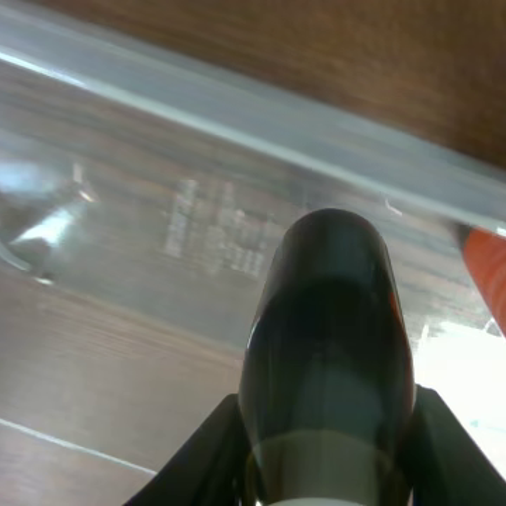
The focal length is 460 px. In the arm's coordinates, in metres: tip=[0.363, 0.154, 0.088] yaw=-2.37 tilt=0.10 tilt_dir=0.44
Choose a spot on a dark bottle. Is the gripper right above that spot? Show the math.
Dark bottle: at (326, 381)
Going straight down, the gripper lands at: (331, 245)
Gap right in the image ≈ 0.004 m
Gap up in the image ≈ 0.018 m, after correcting for the viewing angle (in raw pixels, the point is below the landing spot)
Image right, in the arm's axes = (cos(yaw), sin(yaw)) = (cos(-2.37), sin(-2.37)) = (-0.717, -0.697)
Image up, in the arm's axes = (-sin(yaw), cos(yaw)) = (0.697, -0.717)
Move = gap right × image right + gap up × image up = 0.004 × (-0.717, -0.697) + 0.018 × (0.697, -0.717) = (0.010, -0.016) m
New position = tip + move = (0.363, 0.154) + (0.010, -0.016) = (0.373, 0.138) m
Distance to move = √(0.010² + (-0.016)²) = 0.019 m
Lined up (within 0.02 m)? 0.019 < 0.02, so yes
